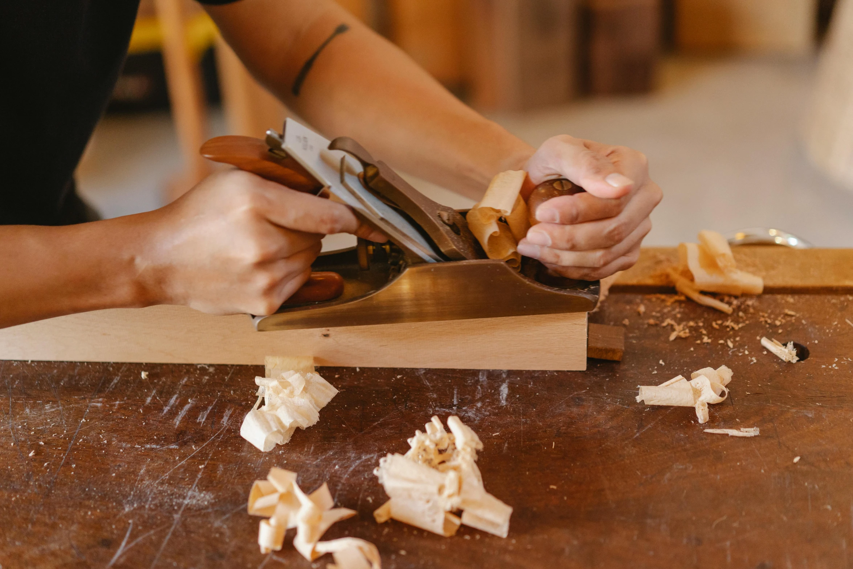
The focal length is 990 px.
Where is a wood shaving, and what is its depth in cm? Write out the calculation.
Position in the image: (440, 483)
Edges: (389, 454), (508, 524)
Apparent size = √((508 - 389)² + (524 - 454)²) = 138 px
Actual size ≈ 7.9 cm
Distance from the camera = focal length × actual size / apparent size = 990 × 7.9 / 138 = 56.7 cm
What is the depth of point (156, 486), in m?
0.593
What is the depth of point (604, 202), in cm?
63.8
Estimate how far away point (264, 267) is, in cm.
60.6
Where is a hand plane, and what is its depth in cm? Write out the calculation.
Position in the image: (409, 252)
Edges: (201, 149), (590, 309)
Apparent size = √((590 - 201)² + (309 - 149)²) = 421 px
Actual size ≈ 27.2 cm
Distance from the camera = focal length × actual size / apparent size = 990 × 27.2 / 421 = 64.0 cm
